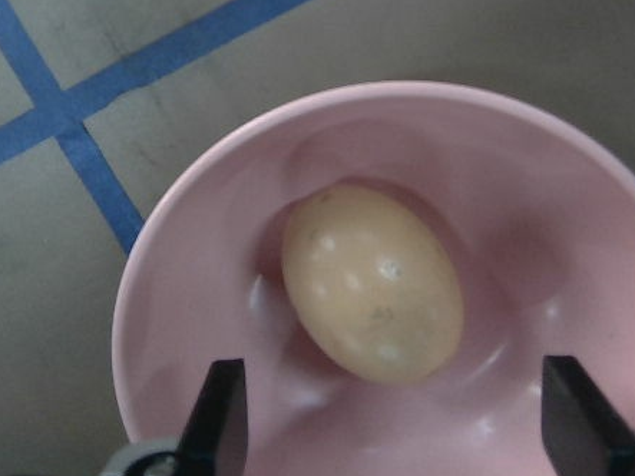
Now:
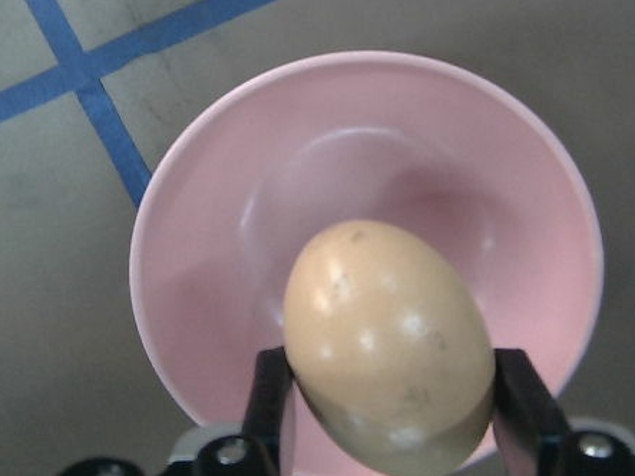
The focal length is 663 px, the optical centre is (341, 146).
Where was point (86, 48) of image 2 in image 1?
[64, 86]
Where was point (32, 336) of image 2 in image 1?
[28, 414]
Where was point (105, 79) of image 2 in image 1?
[88, 121]
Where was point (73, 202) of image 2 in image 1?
[63, 263]
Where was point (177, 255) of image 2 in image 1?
[173, 332]
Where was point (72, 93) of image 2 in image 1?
[52, 140]
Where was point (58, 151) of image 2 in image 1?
[41, 206]
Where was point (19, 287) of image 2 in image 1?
[10, 360]
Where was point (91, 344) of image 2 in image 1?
[94, 422]
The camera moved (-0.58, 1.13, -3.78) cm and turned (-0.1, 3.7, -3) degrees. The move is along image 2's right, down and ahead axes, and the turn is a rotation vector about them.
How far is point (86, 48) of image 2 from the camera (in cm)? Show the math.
Match in image 1: (64, 86)
Lens distortion: small
Without the rotation = (64, 86) rotated by (0.1, -3.7, 3) degrees = (16, 67)
Shift in x = 16 - 86 = -70 px
Pixels from centre = 16 - 341 = -325 px
Depth = (focal length * move right - pixels from centre * move ahead) / shift = (663 * (-0.58) - (-325) * (-3.78)) / (-70) = (-384.54 - 1228.5) / (-70) = -1613.04 / (-70) = 23.0 cm
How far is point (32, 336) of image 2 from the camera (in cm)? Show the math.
Match in image 1: (28, 414)
Lens distortion: small
Without the rotation = (28, 414) rotated by (0.1, -3.7, 3) degrees = (-40, 403)
Shift in x = -40 - 32 = -72 px
Pixels from centre = -40 - 341 = -381 px
Depth = (focal length * move right - pixels from centre * move ahead) / shift = (663 * (-0.58) - (-381) * (-3.78)) / (-72) = (-384.54 - 1440.18) / (-72) = -1824.72 / (-72) = 25.3 cm
